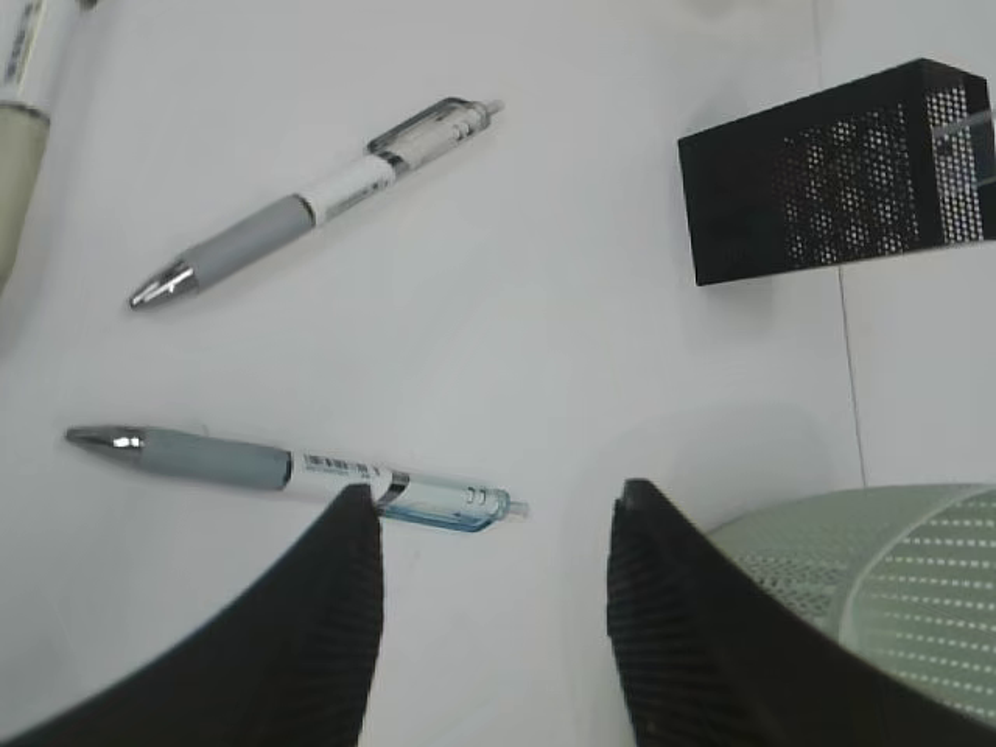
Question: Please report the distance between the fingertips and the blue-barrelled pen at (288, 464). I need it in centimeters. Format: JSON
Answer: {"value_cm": 11.0}

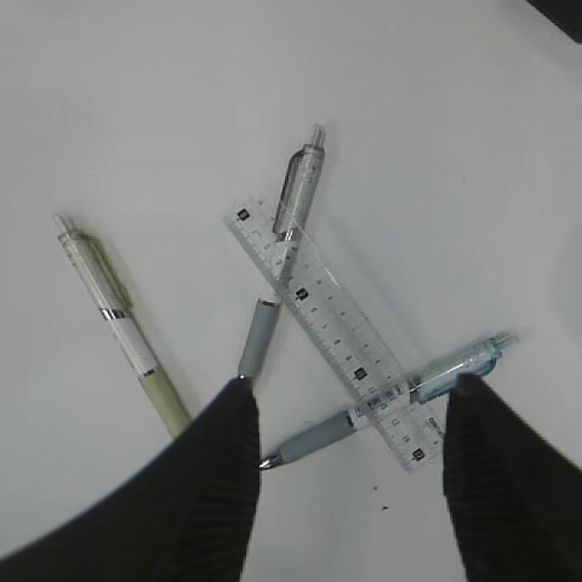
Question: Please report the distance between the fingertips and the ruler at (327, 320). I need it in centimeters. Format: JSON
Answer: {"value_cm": 18.5}

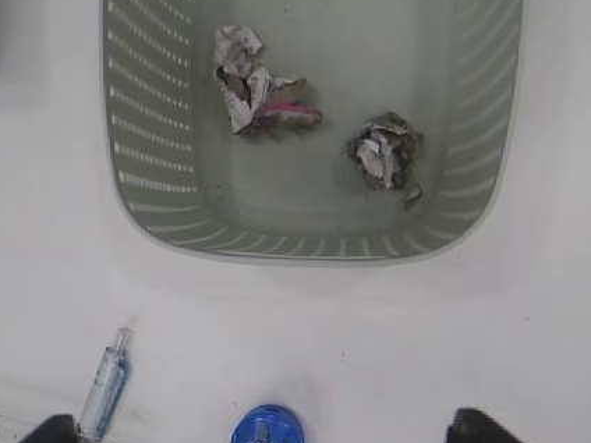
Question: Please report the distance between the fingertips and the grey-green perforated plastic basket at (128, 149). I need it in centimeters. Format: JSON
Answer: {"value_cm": 19.0}

